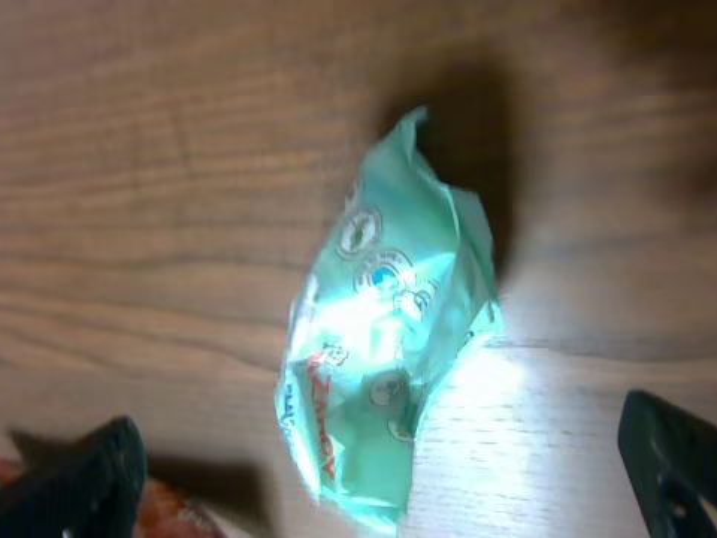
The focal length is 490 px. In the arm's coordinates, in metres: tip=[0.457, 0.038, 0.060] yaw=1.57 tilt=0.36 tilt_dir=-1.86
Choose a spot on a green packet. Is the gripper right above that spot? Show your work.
Green packet: at (396, 299)
Spot straight below the gripper: (397, 385)
Offset right in the picture ≈ -0.002 m
Offset up in the picture ≈ 0.021 m
Picture right, in the arm's axes = (cos(yaw), sin(yaw)) = (cos(1.57), sin(1.57)) = (0.001, 1.000)
Picture up, in the arm's axes = (-sin(yaw), cos(yaw)) = (-1.000, 0.001)
Move = offset right × picture right + offset up × picture up = -0.002 × (0.001, 1.000) + 0.021 × (-1.000, 0.001) = (-0.021, -0.002) m
Goal = tip + move = (0.457, 0.038) + (-0.021, -0.002) = (0.436, 0.036) m
Distance to move = √((-0.021)² + (-0.002)²) = 0.021 m
Lined up (within 0.02 m)? 0.021 ≥ 0.02, so no
